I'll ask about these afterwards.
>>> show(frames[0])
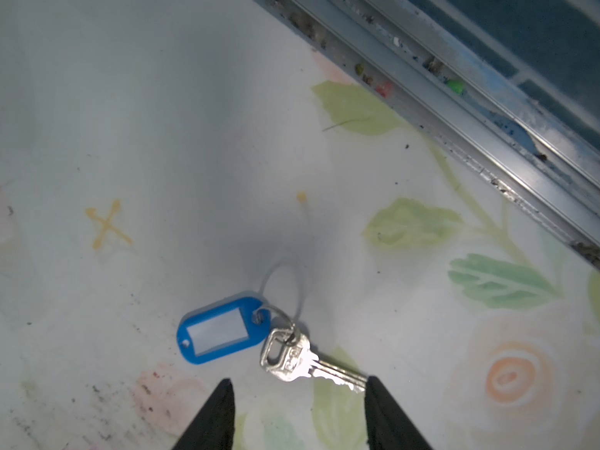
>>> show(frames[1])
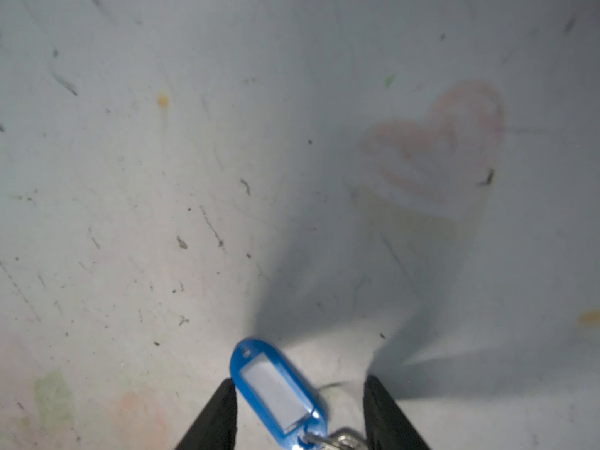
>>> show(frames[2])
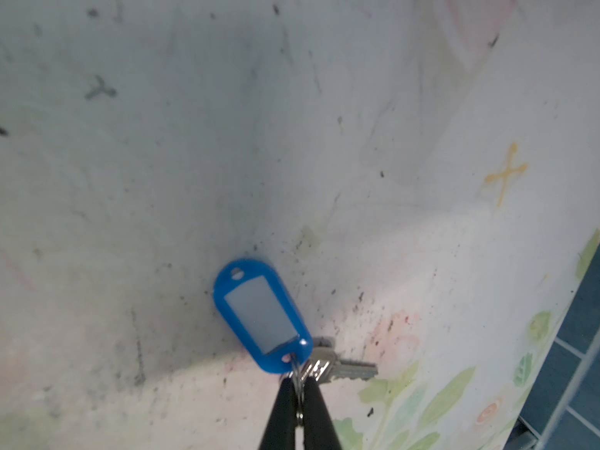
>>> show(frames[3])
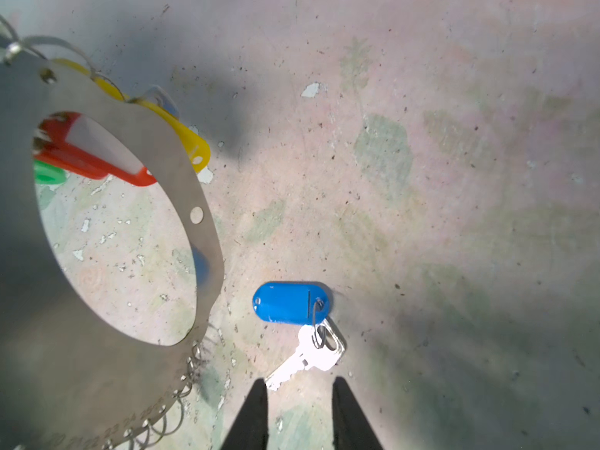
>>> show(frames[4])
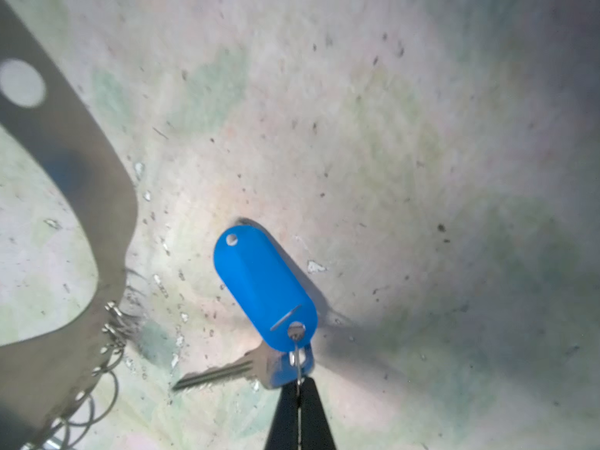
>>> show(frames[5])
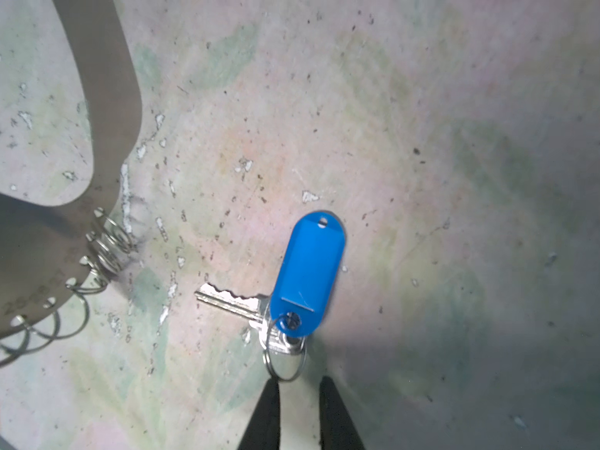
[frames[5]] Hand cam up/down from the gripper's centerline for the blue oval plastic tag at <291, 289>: up
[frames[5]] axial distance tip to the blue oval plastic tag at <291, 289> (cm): 2.3
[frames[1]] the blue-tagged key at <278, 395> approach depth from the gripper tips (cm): 0.7
